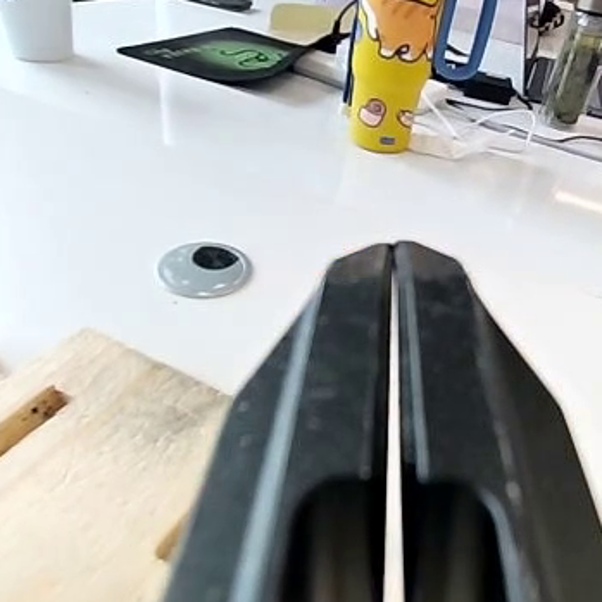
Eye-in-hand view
(1) Planning a pinch grasp: is the round metal grommet narrower than the 3.1 inches finger gap?
Solution: Yes
(2) Could you estimate how far the round metal grommet is from the camera (inches)?
Solution: 13.2
